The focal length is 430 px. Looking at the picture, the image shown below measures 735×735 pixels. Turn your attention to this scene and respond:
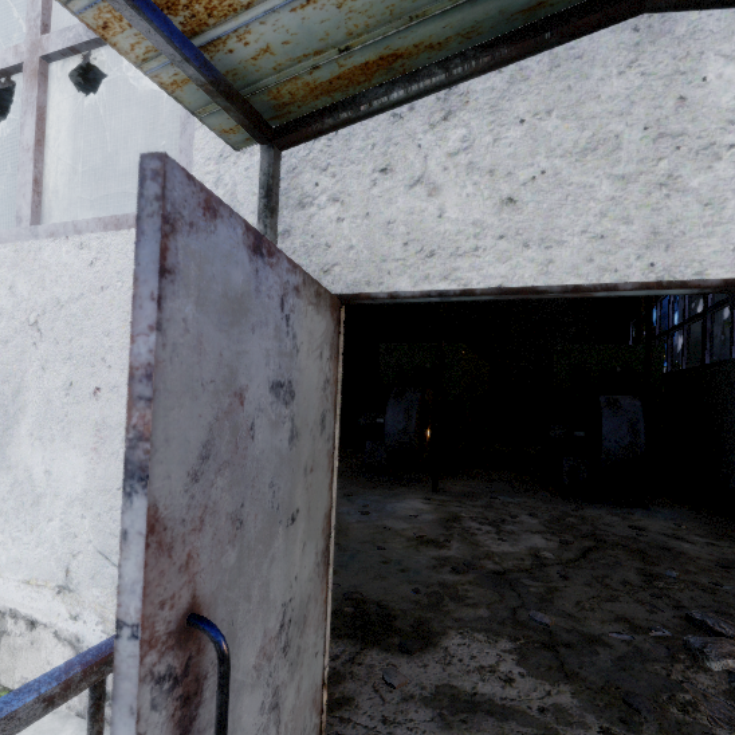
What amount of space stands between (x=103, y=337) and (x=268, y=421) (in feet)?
5.67

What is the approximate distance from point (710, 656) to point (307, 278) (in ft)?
12.0

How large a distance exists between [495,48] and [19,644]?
12.8 ft

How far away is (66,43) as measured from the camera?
9.12 ft

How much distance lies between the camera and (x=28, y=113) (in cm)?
287

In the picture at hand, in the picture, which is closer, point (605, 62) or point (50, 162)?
point (605, 62)

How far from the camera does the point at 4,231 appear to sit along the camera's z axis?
289 cm

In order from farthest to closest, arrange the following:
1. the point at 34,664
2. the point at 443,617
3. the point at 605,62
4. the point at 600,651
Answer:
the point at 443,617, the point at 600,651, the point at 34,664, the point at 605,62

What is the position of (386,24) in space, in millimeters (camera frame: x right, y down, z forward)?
(70, -1180, 1554)

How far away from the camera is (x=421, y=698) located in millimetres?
2395

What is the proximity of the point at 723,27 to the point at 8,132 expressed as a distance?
40.9 feet

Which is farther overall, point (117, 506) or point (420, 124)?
point (117, 506)

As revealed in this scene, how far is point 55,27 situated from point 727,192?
3899 mm

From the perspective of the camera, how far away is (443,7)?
1.51 meters

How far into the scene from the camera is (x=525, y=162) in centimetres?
168

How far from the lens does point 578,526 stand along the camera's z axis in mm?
5933

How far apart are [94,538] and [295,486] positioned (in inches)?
65.4

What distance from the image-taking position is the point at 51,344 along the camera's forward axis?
8.55 feet

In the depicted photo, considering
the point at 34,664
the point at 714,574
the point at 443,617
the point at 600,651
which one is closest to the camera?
the point at 34,664

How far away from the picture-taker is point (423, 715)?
2259 mm

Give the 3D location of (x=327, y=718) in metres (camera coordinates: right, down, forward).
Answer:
(-0.21, 1.90, 2.23)

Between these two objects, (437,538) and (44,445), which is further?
(437,538)

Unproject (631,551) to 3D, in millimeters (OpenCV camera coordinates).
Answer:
(3182, 2236, 4952)
